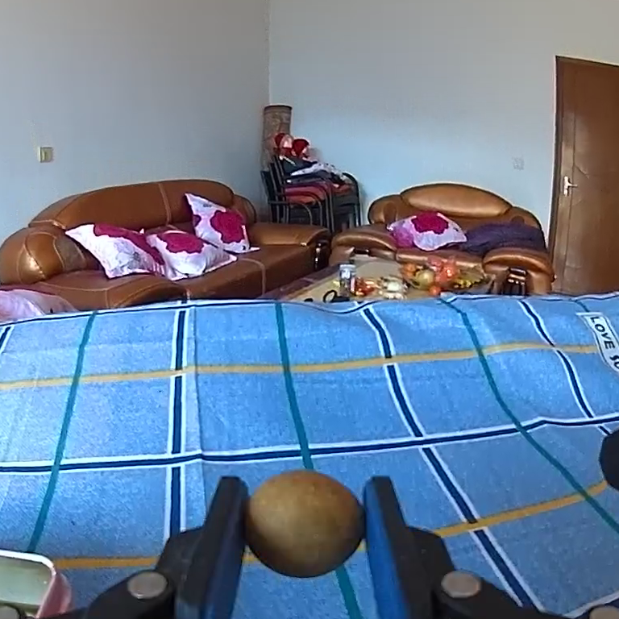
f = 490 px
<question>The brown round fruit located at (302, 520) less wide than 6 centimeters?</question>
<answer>Yes</answer>
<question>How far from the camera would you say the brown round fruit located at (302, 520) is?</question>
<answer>About 10.6 centimeters</answer>
